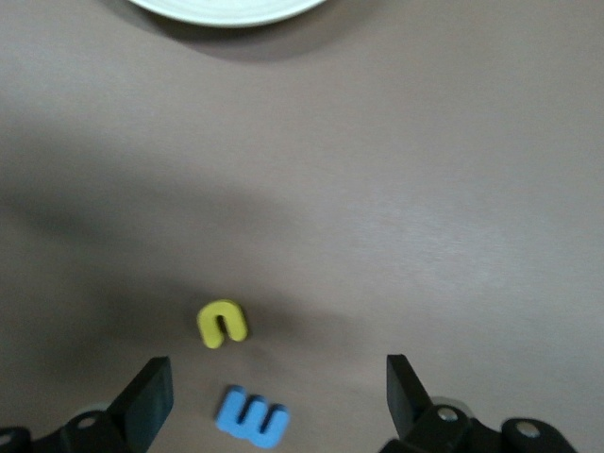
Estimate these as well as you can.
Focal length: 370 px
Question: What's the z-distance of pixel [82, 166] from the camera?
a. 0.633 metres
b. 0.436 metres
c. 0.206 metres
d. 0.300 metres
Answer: c

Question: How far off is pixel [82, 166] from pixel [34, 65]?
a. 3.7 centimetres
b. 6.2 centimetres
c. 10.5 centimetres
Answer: b

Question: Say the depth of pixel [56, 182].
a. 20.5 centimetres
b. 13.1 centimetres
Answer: a

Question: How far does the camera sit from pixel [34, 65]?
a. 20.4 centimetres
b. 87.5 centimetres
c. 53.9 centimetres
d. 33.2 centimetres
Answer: a

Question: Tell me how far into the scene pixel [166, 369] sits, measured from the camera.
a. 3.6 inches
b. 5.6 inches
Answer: b

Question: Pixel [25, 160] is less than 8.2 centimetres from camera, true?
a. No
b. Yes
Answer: a

